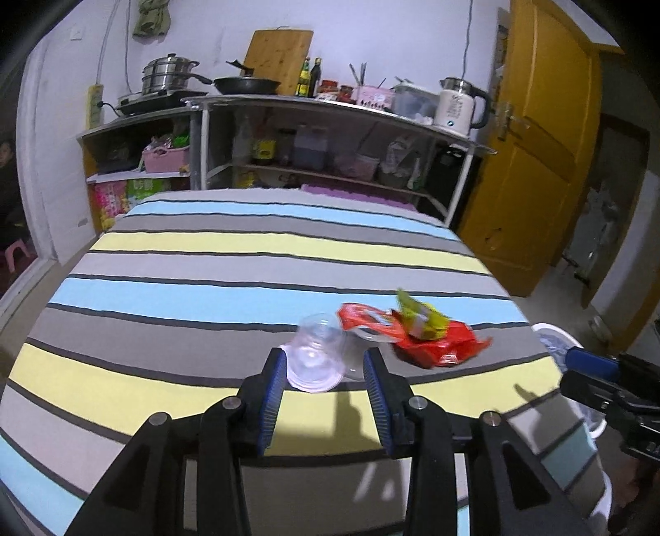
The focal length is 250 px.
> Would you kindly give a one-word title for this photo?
Wrappers
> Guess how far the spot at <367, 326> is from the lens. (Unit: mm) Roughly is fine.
148 mm
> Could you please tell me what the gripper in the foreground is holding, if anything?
The gripper is not holding anything.
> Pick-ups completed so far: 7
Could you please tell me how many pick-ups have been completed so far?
7 pick-ups
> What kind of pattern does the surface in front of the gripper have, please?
Multicoloured stripes
